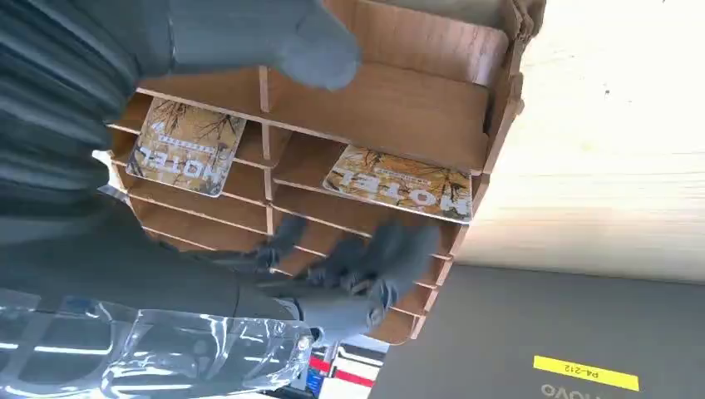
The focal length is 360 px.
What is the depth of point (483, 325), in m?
0.363
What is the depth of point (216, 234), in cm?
23.9
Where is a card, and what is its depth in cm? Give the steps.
Pixel: (400, 184)
Opposite edges: (333, 166), (471, 199)
Span in the image = √((471 - 333)² + (199 - 166)²) = 142 px
Real span ≈ 5.5 cm
Distance = focal length × real span / span in the image = 360 × 5.5 / 142 = 13.9 cm
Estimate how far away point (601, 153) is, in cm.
23.2
